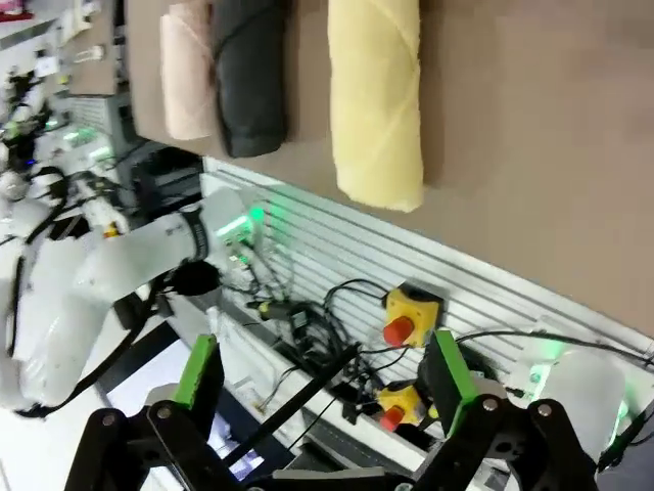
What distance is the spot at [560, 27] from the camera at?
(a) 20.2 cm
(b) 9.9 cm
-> a
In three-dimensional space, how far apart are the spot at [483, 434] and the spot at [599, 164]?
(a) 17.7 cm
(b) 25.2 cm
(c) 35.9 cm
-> b
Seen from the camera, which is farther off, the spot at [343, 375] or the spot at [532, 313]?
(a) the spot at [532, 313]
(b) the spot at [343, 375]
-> b
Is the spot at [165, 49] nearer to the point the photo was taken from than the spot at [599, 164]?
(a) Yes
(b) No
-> b
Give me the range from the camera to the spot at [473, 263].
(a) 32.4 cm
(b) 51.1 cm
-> b
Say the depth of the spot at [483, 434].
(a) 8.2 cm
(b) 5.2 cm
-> a
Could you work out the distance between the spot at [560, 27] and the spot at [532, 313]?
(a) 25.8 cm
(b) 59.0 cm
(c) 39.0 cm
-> c
